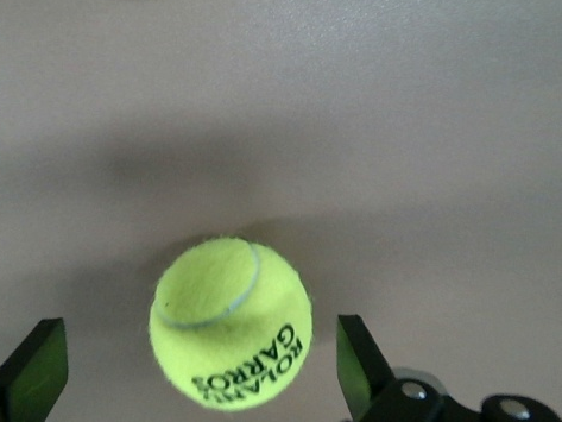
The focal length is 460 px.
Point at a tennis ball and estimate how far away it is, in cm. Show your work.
Pixel: (231, 310)
Opposite edges: (171, 265), (289, 383)
Apparent size = √((289 - 171)² + (383 - 265)²) = 167 px
True size ≈ 6.4 cm
Depth = focal length × true size / apparent size = 460 × 6.4 / 167 = 17.6 cm
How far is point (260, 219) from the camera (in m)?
0.217
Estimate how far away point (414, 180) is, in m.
0.210
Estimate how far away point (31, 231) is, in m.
0.224
